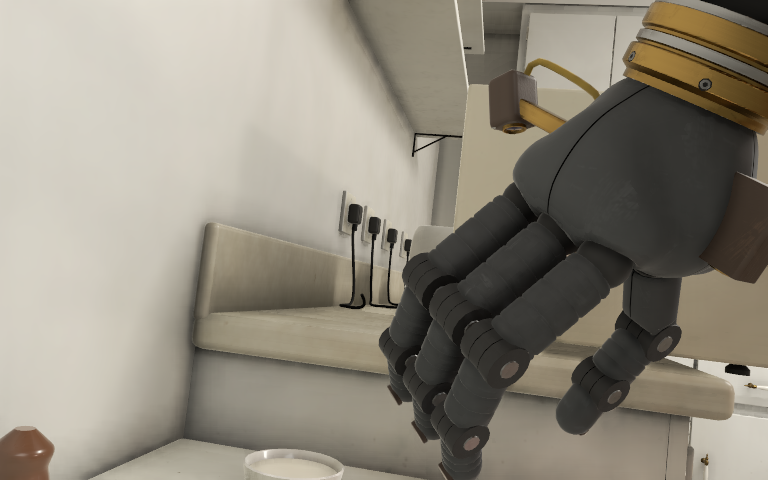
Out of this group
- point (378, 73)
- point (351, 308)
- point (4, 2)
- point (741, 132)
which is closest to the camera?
point (741, 132)

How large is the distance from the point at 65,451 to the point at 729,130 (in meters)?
0.52

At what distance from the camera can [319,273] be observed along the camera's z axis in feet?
3.63

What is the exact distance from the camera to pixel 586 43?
248.2 centimetres

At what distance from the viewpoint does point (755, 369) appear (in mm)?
2074

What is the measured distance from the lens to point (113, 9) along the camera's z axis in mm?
513

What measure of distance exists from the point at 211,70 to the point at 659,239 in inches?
22.88

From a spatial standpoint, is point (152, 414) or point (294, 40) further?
point (294, 40)

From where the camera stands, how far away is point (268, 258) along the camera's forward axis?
2.815 ft

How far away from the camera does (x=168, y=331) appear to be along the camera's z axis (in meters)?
0.65

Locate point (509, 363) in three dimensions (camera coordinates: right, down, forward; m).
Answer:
(0.042, 0.041, 0.212)

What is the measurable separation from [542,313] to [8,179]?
375 millimetres

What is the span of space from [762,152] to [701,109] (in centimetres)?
53.1

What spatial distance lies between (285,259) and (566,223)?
733mm

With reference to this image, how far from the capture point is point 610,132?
0.21m

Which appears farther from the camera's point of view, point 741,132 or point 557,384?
point 557,384

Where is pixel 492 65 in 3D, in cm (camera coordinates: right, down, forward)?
(48.9, -78.6, 286.1)

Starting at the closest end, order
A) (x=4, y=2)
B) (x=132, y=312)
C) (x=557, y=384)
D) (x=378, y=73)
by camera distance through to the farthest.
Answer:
1. (x=4, y=2)
2. (x=132, y=312)
3. (x=557, y=384)
4. (x=378, y=73)

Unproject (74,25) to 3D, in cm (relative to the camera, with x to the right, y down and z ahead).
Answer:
(-22.9, -15.9, 47.0)

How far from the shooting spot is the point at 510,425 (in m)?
0.64

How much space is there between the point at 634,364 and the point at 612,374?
1.1 centimetres

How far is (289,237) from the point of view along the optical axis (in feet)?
3.24

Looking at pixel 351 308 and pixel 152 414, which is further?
pixel 351 308
